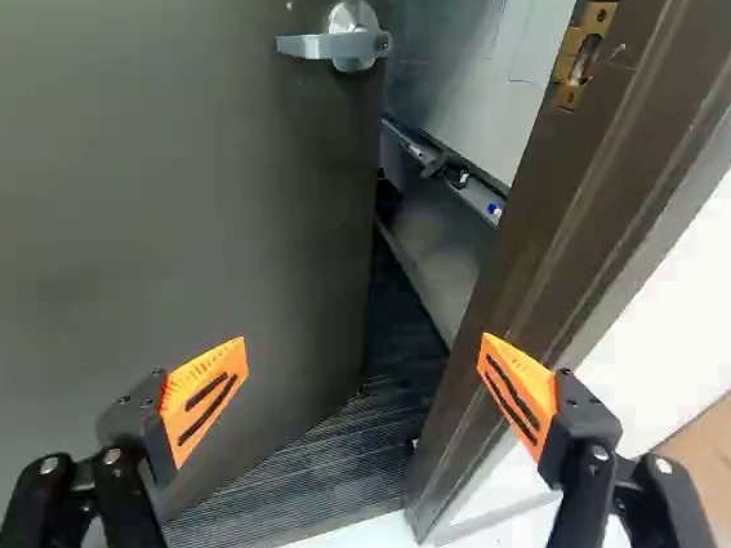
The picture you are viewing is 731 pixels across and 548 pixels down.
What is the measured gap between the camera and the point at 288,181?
0.508 meters

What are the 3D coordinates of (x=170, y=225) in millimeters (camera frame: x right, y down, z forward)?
(-271, -68, 416)

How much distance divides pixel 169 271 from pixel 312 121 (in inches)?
12.52

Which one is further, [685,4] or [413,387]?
[413,387]

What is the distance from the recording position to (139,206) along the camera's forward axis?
38.0cm

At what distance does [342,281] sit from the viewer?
73.4cm

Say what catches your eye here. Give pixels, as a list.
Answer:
- door (129, 235)

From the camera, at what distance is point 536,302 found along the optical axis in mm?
287

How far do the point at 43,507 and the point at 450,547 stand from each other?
3.219 ft

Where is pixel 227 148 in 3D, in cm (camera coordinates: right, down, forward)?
(-19.3, -17.5, 42.1)

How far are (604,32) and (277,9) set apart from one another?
1.208 feet

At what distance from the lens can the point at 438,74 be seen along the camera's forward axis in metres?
1.009

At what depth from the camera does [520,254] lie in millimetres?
293

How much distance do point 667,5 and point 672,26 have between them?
0.012 meters

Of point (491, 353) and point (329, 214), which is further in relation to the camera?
point (329, 214)

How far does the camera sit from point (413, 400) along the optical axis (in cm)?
106.9

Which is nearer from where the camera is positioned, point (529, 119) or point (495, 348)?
point (495, 348)

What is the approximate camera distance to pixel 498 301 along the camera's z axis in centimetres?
33.3
